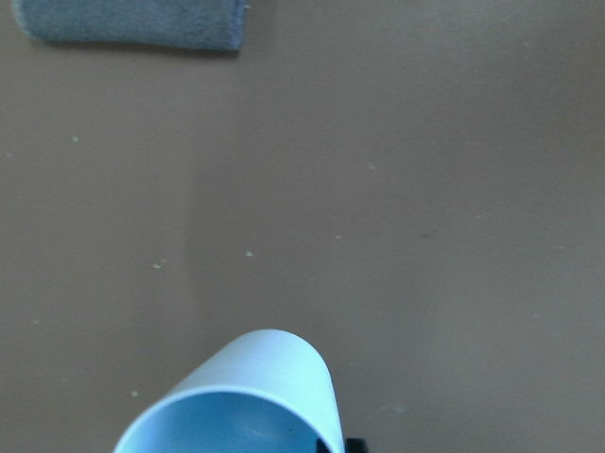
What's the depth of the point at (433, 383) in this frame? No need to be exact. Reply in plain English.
Around 225mm.
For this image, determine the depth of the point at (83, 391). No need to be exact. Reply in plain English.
About 257mm from the camera.
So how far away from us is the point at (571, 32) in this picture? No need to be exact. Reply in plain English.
Looks like 203mm.
